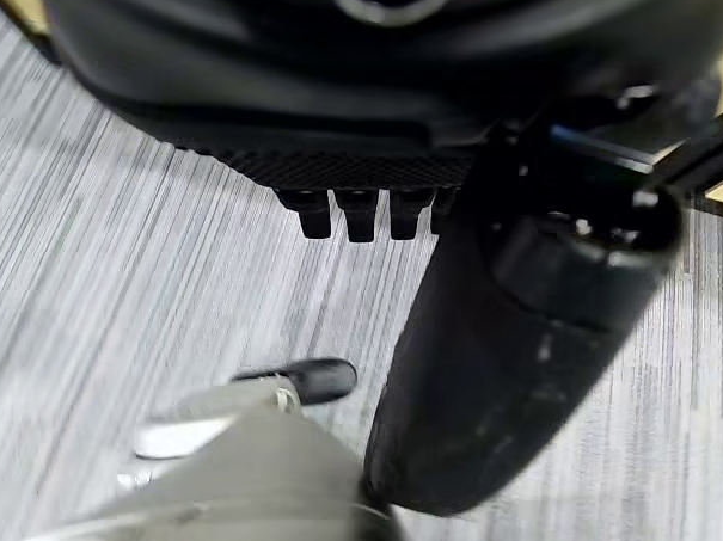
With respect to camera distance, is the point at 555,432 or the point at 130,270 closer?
the point at 555,432

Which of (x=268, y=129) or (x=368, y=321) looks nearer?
(x=268, y=129)

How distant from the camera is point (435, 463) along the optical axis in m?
0.072

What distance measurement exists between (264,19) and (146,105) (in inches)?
0.99

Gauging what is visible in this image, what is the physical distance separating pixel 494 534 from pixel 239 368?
18.20 inches

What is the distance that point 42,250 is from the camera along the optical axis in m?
0.633

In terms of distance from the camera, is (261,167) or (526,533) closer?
(261,167)

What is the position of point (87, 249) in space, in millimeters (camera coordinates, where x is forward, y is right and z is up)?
(635, -452, 34)

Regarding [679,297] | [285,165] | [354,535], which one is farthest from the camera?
[679,297]

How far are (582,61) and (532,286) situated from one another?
0.092 ft

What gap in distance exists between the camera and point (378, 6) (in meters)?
0.040

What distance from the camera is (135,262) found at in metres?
0.629

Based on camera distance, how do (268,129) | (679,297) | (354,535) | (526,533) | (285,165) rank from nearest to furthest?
(268,129), (285,165), (354,535), (526,533), (679,297)

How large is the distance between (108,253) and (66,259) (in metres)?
0.065

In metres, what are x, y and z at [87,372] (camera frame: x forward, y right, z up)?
(0.576, -0.417, -0.157)

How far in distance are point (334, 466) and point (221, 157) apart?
122 millimetres

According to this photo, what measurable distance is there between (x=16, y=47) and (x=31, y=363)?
0.650m

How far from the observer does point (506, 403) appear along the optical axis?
58 millimetres

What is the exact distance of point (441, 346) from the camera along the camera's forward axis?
2.38 inches

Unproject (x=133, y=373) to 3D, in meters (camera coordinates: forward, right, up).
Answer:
(0.577, -0.350, -0.160)

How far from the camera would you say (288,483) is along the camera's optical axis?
0.430 feet

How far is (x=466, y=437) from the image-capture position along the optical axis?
0.213 feet

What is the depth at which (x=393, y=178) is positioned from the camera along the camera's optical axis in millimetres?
85
